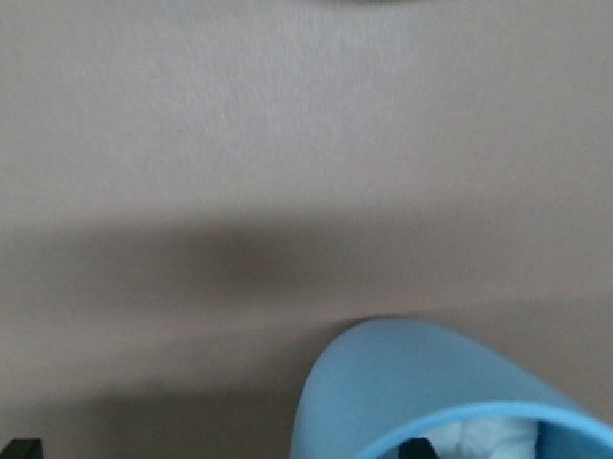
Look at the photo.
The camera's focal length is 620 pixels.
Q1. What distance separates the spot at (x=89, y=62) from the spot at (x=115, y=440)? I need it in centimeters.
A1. It's about 13.1 centimeters.

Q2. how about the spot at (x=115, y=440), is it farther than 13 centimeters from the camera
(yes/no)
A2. Yes.

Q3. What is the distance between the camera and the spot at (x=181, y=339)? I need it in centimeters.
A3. 21.2 centimeters or so.

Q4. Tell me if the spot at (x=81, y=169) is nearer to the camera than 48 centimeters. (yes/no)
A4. Yes.

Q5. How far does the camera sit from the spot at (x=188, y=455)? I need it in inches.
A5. Close to 8.6 inches.

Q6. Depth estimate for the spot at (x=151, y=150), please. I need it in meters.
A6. Maybe 0.204 meters.

